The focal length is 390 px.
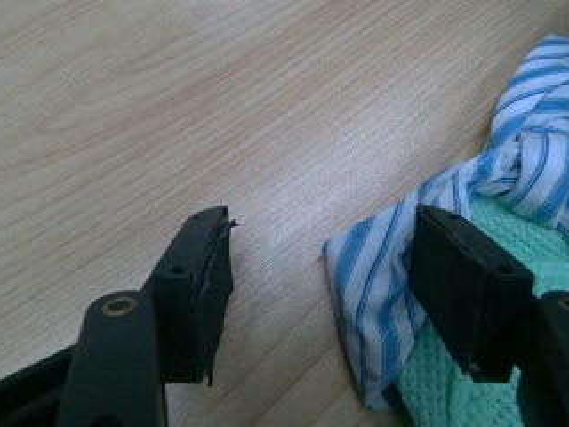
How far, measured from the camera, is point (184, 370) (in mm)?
72

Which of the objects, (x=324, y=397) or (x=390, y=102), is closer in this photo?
(x=324, y=397)

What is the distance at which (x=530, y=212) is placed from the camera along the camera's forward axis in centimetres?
10.7

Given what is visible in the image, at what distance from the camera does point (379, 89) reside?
136mm

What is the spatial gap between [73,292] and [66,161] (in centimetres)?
4.2

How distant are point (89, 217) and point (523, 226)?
12.7cm

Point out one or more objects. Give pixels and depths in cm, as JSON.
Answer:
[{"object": "striped cloth", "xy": [560, 141], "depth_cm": 10.4}]

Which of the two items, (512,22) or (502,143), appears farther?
(512,22)

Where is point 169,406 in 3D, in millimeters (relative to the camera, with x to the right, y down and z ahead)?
(-31, 52, 103)

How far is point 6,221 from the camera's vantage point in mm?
116

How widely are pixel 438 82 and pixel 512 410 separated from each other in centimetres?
10.6

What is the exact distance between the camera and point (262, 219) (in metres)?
0.120

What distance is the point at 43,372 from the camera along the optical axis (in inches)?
2.43

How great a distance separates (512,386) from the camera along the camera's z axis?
0.081m

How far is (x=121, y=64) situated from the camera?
0.134 metres

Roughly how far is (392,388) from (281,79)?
104mm

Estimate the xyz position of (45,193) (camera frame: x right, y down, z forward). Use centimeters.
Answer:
(-7.5, -0.6, 11.9)
